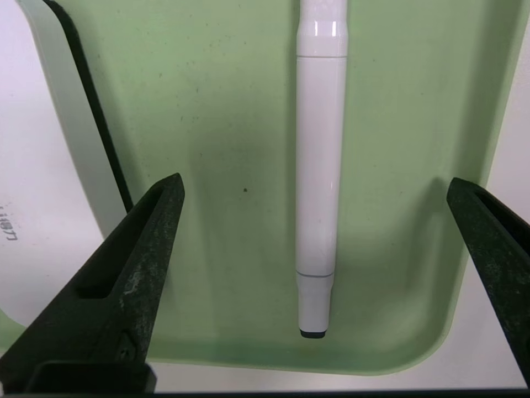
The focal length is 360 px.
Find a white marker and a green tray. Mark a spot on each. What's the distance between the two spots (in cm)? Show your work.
White marker: pixel (321, 45), depth ≈ 10.6 cm
Green tray: pixel (191, 58), depth ≈ 12.2 cm
Difference in the image plane ≈ 4.3 cm
Depth difference = 12.2 − 10.6 = 1.6 cm
Straight-line distance = √(difference in the image plane² + depth difference²) = √(4.3² + 1.6²) = 4.6 cm
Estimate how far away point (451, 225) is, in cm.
13.7
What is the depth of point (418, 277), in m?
0.152
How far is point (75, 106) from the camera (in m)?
0.113
